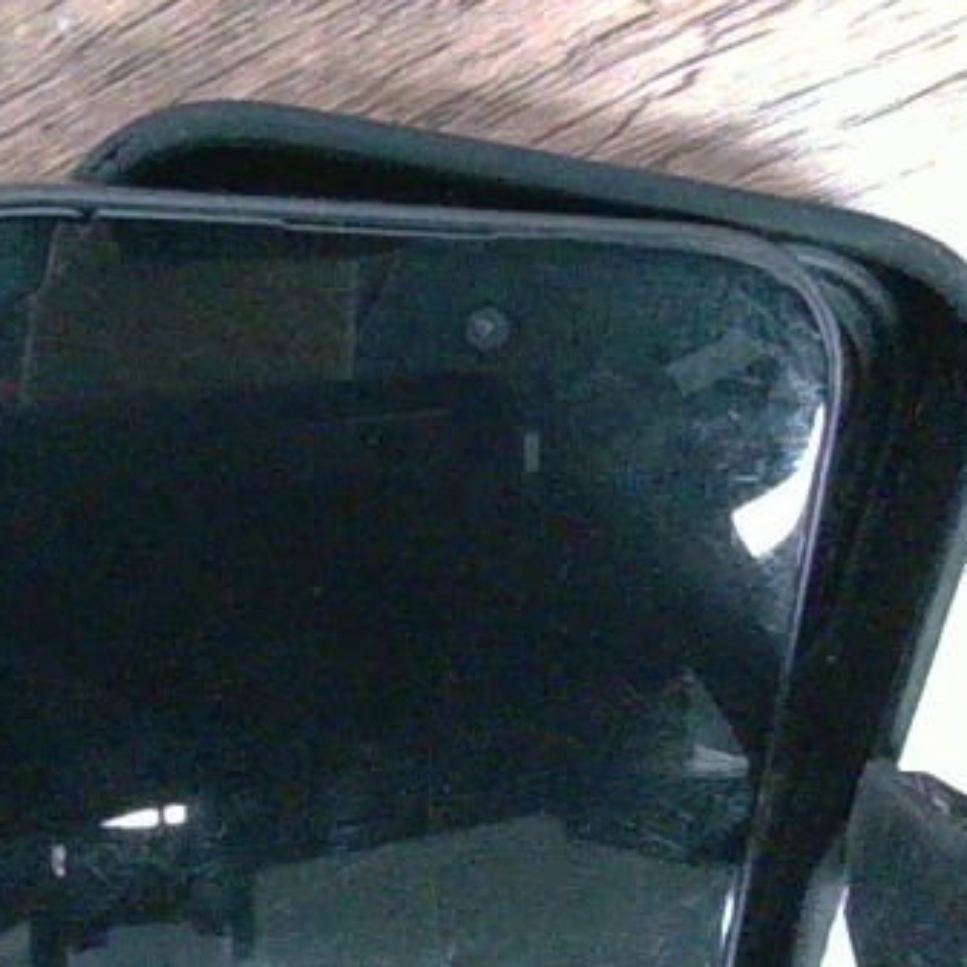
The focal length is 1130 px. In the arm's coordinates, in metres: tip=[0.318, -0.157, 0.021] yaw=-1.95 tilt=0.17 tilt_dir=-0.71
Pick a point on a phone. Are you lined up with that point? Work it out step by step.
Phone: pixel (338, 556)
Spot straight below the gripper: (378, 846)
Gap right in the picture ≈ -0.003 m
Gap up in the picture ≈ 0.028 m
Picture right, in the arm's axes = (cos(yaw), sin(yaw)) = (cos(-1.95), sin(-1.95)) = (-0.370, -0.929)
Picture up, in the arm's axes = (-sin(yaw), cos(yaw)) = (0.929, -0.370)
Move = gap right × picture right + gap up × picture up = -0.003 × (-0.370, -0.929) + 0.028 × (0.929, -0.370) = (0.027, -0.008) m
Target = tip + move = (0.318, -0.157) + (0.027, -0.008) = (0.345, -0.165) m
Length of the move = √(0.027² + (-0.008)²) = 0.028 m
Lined up (within 0.02 m)? 0.028 ≥ 0.02, so no
